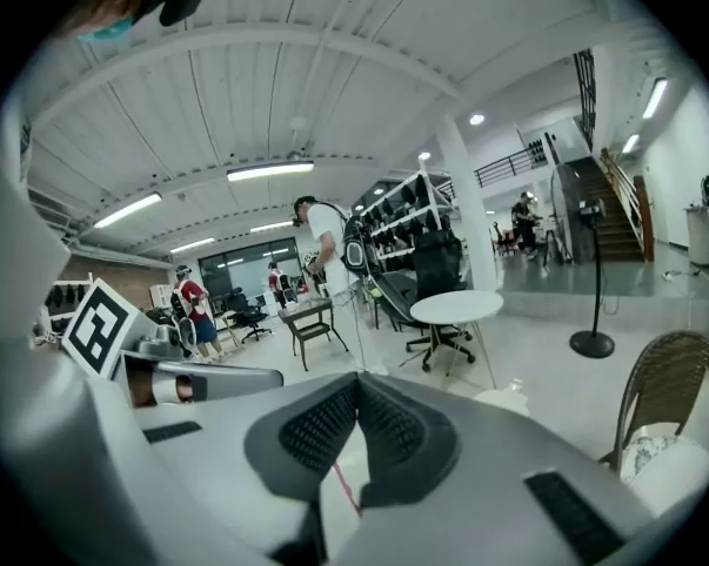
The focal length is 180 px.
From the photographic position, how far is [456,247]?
1.449 m

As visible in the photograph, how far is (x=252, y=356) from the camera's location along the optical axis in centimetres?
242.5

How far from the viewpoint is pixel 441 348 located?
1.541 m

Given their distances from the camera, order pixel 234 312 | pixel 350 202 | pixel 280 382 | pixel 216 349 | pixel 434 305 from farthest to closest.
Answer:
pixel 350 202
pixel 234 312
pixel 216 349
pixel 434 305
pixel 280 382

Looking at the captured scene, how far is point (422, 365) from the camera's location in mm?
1316

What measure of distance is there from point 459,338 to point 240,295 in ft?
13.169

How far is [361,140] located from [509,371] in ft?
10.801

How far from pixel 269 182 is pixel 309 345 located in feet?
9.488

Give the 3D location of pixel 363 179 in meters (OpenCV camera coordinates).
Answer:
(0.186, -2.203, 3.445)

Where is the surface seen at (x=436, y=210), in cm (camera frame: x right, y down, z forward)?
(86.5, -77.0, 169.7)

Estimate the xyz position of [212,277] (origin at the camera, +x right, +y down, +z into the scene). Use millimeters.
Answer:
(-4185, -167, 4455)

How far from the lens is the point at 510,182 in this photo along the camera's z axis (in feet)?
15.681

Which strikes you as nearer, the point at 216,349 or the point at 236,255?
the point at 216,349

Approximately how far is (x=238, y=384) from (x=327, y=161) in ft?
10.498

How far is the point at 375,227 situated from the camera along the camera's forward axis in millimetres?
2850

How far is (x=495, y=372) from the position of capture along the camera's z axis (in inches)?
38.89

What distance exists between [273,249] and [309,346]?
12.350 ft

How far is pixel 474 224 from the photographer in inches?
68.78

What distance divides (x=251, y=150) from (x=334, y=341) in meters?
2.858

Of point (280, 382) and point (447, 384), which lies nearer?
point (280, 382)

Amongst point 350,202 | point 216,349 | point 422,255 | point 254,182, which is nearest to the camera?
point 422,255

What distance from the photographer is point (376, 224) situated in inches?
110.23

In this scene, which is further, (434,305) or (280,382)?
(434,305)
